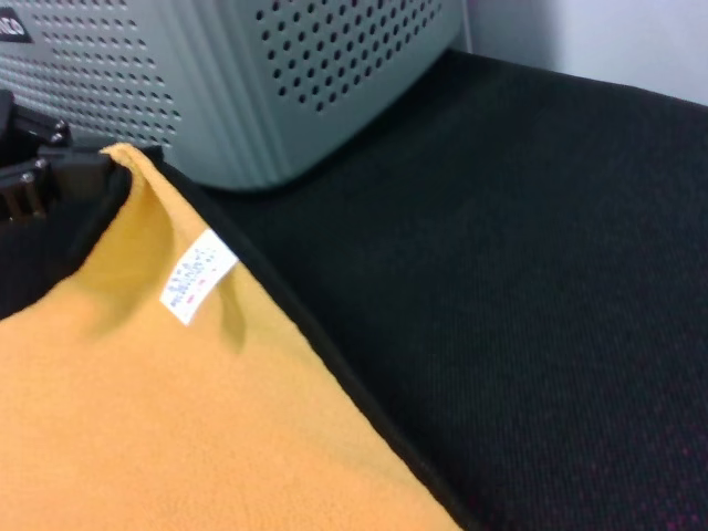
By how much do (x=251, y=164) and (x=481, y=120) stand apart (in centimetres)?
12.5

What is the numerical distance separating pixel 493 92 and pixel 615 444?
233 millimetres

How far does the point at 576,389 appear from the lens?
0.719ft

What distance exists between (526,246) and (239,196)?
0.158m

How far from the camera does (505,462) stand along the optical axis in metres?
0.205

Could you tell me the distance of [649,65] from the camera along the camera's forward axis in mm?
380

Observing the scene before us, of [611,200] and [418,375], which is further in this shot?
[611,200]

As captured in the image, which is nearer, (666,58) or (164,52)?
(164,52)

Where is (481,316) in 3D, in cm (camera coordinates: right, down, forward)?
(4.5, 1.9, 25.2)

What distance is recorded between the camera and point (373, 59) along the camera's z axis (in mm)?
380

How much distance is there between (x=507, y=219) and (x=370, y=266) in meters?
0.063

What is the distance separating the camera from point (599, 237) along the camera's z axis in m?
0.271

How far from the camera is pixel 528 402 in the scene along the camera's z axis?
0.719 feet

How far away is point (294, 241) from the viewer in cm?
31.3

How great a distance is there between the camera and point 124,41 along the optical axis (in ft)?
1.035

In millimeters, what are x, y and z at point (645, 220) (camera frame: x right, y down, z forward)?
(115, -19, 273)

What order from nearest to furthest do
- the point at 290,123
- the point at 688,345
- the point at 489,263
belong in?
the point at 688,345
the point at 489,263
the point at 290,123

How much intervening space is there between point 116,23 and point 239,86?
6.0 centimetres

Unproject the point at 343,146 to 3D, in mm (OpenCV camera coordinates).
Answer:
(-10, -68, 378)

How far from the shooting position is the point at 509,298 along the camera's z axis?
25.6cm

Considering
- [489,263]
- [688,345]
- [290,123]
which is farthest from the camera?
[290,123]

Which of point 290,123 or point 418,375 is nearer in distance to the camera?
point 418,375

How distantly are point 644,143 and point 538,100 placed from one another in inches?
2.72
